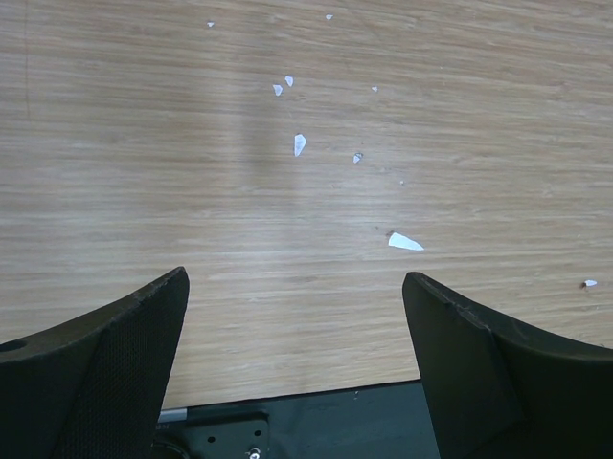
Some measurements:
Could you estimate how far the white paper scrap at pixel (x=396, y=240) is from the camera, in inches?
12.7 in
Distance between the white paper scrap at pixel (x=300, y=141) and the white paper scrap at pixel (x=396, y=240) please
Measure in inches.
4.7 in
